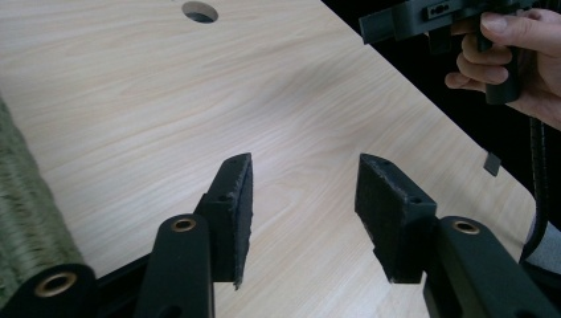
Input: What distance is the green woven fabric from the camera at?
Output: 197 millimeters
